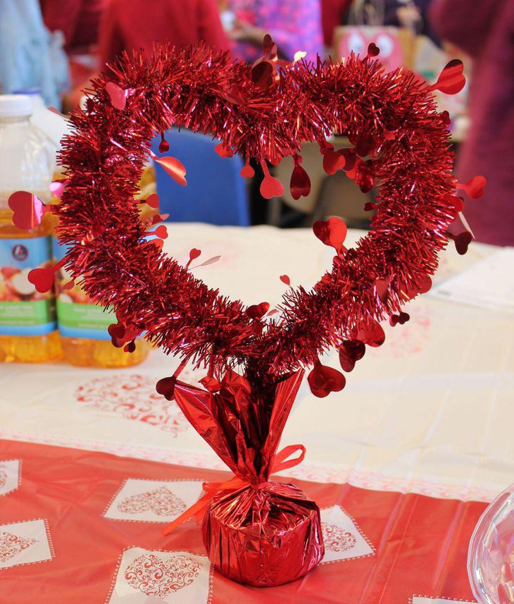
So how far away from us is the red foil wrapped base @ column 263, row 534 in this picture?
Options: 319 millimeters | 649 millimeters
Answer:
649 millimeters
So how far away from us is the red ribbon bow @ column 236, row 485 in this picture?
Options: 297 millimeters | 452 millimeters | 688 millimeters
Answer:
688 millimeters
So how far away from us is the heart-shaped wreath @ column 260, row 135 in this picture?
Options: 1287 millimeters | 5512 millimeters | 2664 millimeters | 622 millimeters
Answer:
622 millimeters
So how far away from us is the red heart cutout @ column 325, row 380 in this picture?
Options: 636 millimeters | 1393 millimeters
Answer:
636 millimeters
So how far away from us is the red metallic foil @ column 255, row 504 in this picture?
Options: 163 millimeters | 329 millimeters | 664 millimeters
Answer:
664 millimeters
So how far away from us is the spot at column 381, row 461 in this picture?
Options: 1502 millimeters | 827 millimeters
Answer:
827 millimeters
